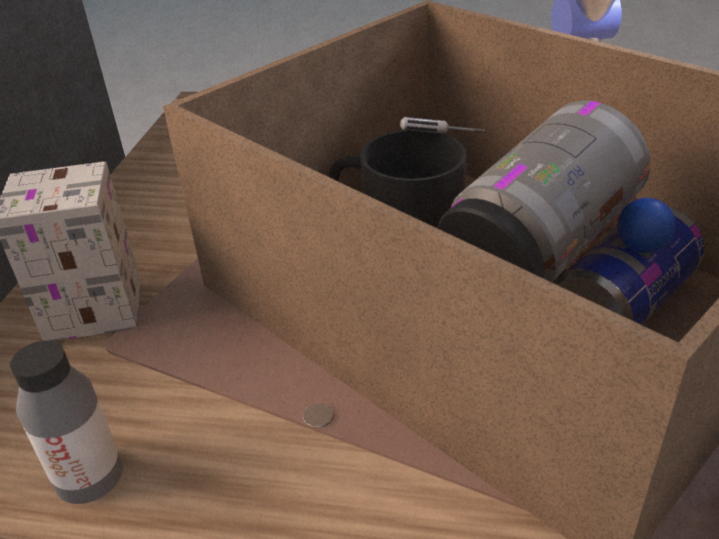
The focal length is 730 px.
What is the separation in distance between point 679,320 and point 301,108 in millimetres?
354

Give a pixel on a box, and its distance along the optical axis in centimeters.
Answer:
(70,251), 55.0 centimeters

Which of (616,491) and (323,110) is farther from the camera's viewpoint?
(323,110)

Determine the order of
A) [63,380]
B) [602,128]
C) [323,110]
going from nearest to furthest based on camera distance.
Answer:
[63,380]
[602,128]
[323,110]

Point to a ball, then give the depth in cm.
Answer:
(645,225), 51.3 cm

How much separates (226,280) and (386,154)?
0.183 meters

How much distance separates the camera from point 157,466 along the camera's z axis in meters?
0.496

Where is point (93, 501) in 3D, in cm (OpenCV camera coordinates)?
(-17.2, 15.0, 47.6)

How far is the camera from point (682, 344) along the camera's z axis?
0.319m

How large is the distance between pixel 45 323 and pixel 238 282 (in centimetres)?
15.6

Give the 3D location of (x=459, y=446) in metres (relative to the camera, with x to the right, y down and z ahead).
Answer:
(0.064, 0.113, 0.471)

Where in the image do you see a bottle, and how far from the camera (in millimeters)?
[65,423], 433 millimeters

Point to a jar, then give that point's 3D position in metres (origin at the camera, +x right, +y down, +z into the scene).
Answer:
(554, 189), at (0.124, -0.051, 0.468)

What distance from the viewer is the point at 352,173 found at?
0.719 meters

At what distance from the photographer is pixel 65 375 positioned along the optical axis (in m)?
0.429

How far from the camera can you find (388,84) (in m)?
0.704

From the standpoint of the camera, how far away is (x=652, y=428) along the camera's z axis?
1.129ft

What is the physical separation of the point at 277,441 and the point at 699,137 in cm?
39.4

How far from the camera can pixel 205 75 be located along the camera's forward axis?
9.006 ft

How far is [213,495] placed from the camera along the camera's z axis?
475 mm

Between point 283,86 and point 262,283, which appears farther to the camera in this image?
point 283,86
